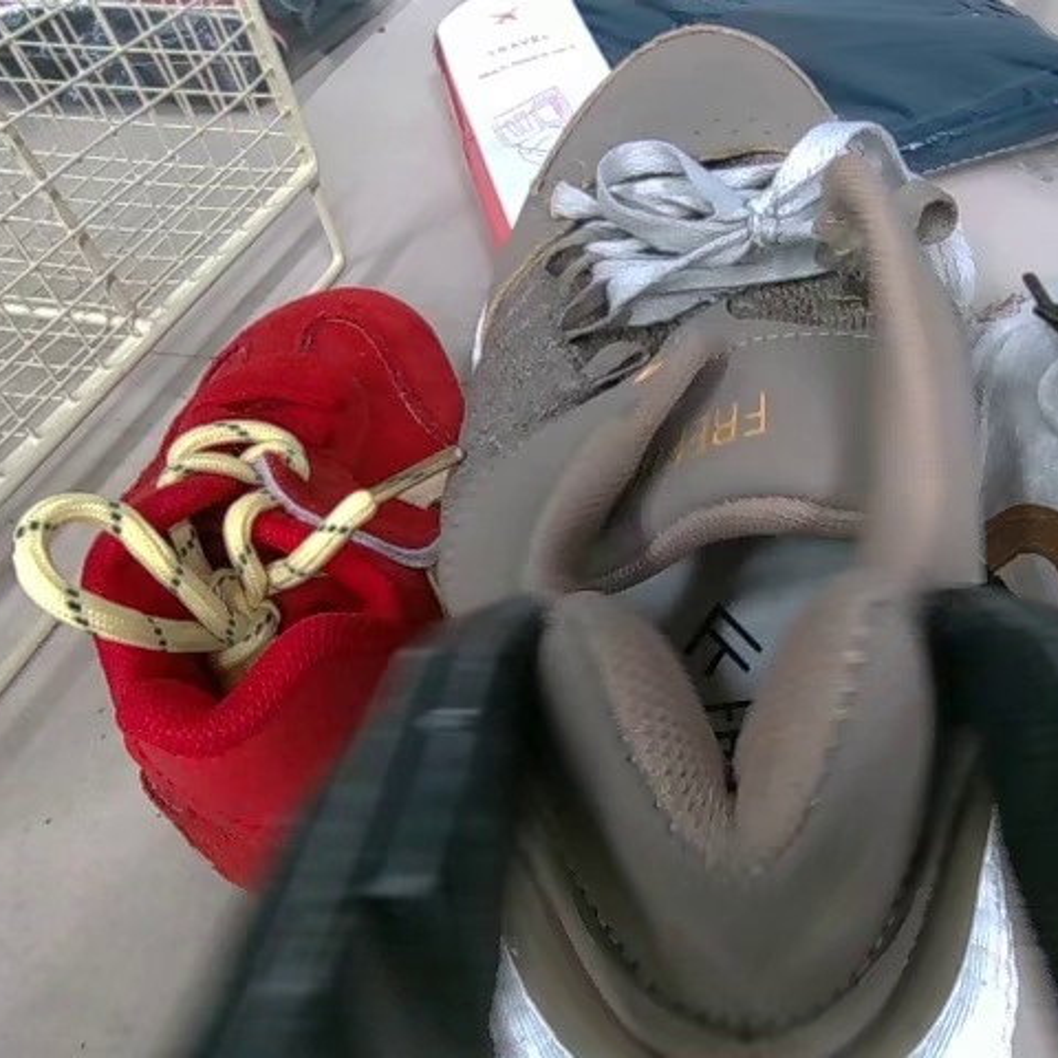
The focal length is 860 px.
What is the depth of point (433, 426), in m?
0.204
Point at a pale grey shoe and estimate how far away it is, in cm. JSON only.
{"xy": [721, 435], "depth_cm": 12.7}
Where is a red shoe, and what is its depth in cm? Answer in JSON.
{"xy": [256, 578], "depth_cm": 14.1}
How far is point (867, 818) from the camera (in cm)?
7.6
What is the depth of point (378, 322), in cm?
21.6
